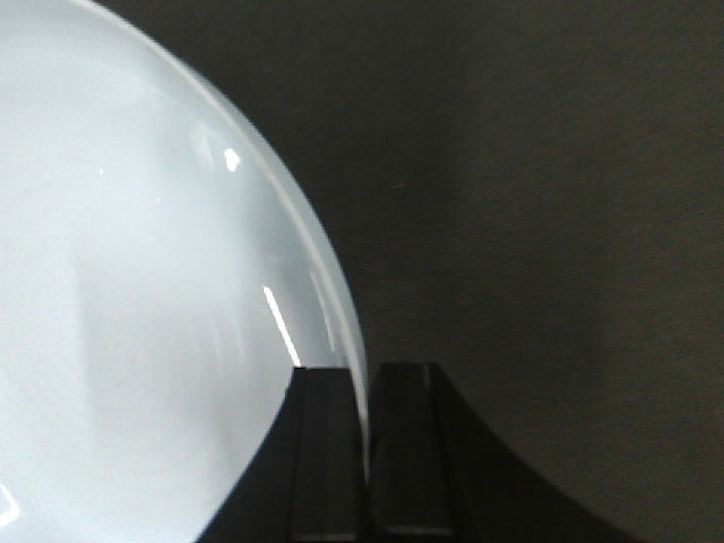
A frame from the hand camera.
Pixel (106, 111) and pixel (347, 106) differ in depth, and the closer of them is pixel (106, 111).
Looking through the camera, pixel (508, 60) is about 0.222 metres away.
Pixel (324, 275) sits 0.138 metres from the camera.
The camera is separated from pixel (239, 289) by 0.146 metres.
